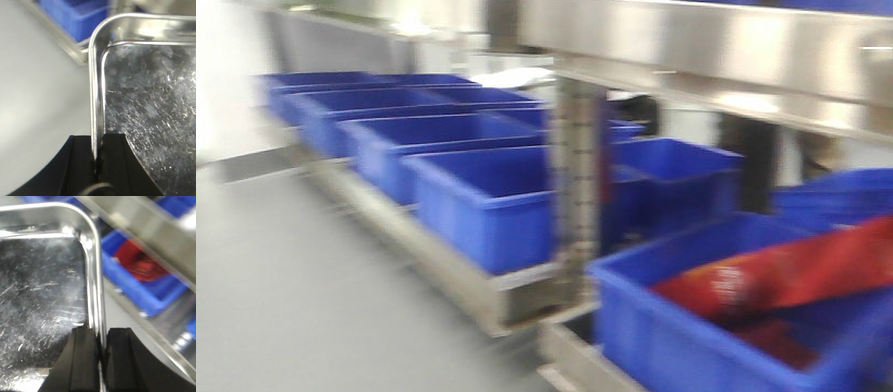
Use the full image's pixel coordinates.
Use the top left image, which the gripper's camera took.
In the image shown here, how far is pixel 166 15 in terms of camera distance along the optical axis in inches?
6.63

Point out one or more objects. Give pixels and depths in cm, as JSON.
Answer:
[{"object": "silver tray", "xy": [164, 114], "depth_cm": 16.9}]

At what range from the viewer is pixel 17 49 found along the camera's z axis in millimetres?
1293

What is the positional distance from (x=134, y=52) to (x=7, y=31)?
1.365 meters

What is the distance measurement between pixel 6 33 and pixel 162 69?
1.376 m

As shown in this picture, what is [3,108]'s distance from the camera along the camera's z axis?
1.165m

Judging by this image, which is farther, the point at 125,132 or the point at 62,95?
the point at 62,95

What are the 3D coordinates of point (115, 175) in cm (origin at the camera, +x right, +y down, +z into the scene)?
(0.7, 3.1, 8.2)

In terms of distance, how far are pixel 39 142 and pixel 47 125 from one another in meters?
0.105

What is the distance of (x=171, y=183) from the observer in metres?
0.161

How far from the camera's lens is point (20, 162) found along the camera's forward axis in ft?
3.578

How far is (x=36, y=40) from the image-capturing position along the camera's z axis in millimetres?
1337

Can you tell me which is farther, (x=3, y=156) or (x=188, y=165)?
(x=3, y=156)

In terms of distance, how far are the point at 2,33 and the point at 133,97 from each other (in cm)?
138.3

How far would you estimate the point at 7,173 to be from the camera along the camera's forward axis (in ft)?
3.494

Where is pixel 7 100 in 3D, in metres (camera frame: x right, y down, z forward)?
(-0.534, 0.015, 1.186)

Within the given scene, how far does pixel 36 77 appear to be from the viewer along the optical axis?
1.258 metres

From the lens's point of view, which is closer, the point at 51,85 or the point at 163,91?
the point at 163,91
